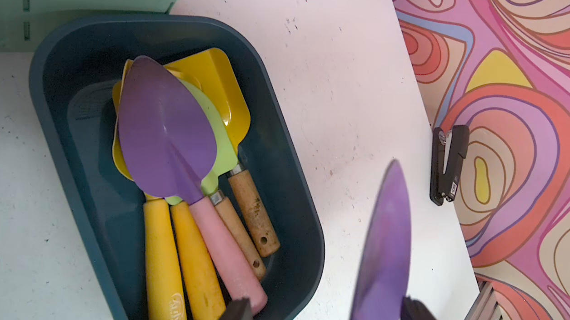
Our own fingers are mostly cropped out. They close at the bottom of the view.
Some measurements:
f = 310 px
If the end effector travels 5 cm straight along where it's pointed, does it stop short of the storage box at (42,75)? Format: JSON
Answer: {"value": true}
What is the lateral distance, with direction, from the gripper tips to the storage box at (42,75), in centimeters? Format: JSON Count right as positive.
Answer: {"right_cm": -16.1}
